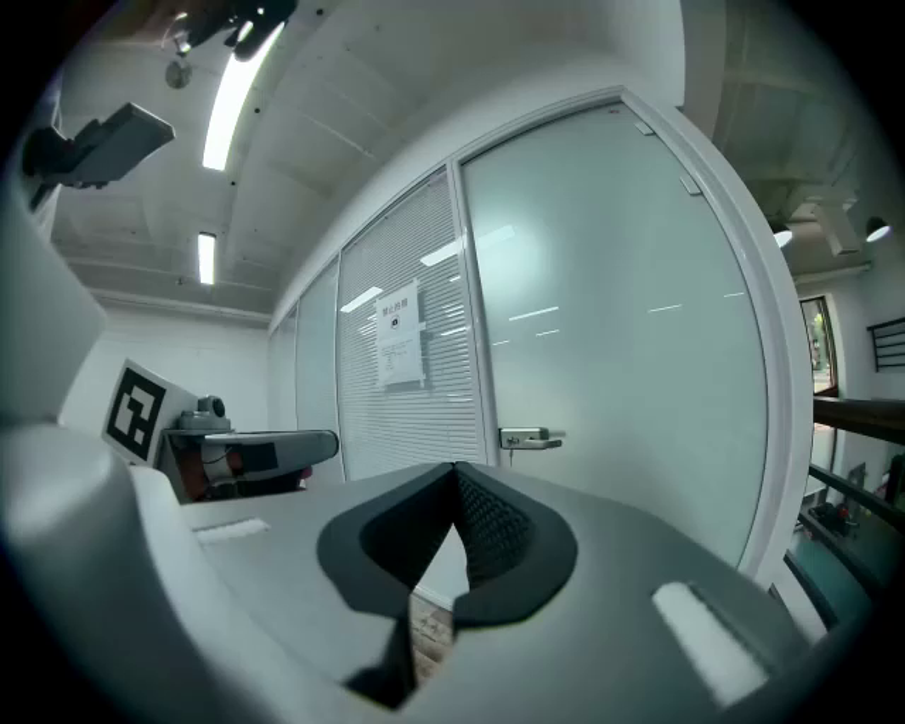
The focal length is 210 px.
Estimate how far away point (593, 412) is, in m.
0.555
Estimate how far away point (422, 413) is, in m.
0.898
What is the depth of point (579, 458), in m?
0.565
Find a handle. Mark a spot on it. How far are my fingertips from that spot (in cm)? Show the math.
Where the fingertips would meet: pixel (441, 459), depth ≈ 10.7 cm
Handle: pixel (528, 443), depth ≈ 65.1 cm
Ahead = object depth − fingertip depth = 65.1 − 10.7 = 54.4 cm
Right of the fingertips ≈ 24.5 cm
Down from the fingertips ≈ 22.3 cm
Distance = √(ahead² + right² + down²) = √(54.4² + 24.5² + 22.3²) = 63.7 cm
